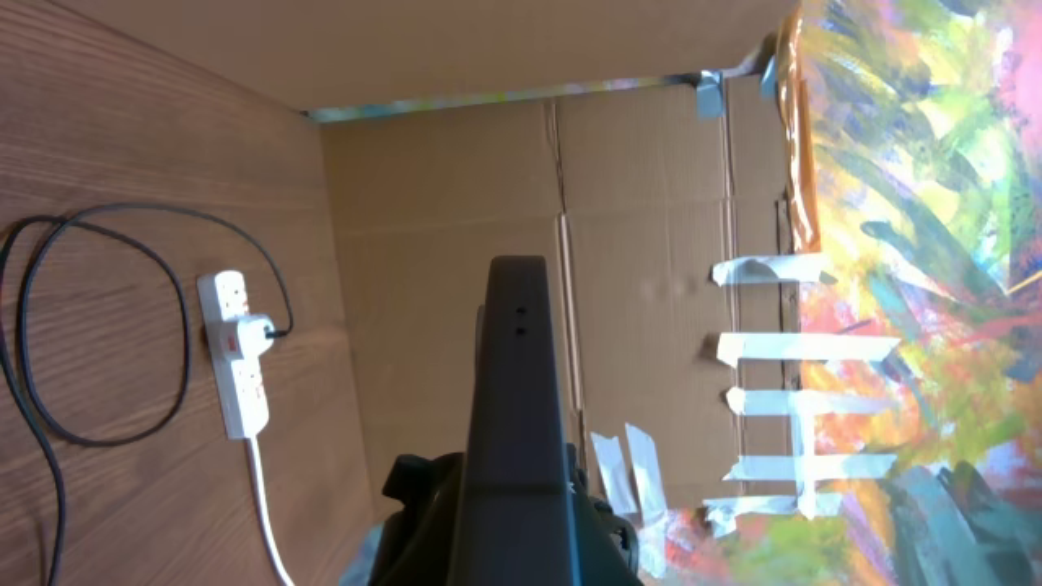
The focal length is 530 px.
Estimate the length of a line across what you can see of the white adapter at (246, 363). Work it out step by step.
Physical span ≈ 20.7 cm
Opposite edges: (228, 270), (259, 430)
Span in pixels = √((259 - 228)² + (430 - 270)²) = 163 px
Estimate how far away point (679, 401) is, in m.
1.009
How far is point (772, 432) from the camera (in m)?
1.008
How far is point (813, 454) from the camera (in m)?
1.012
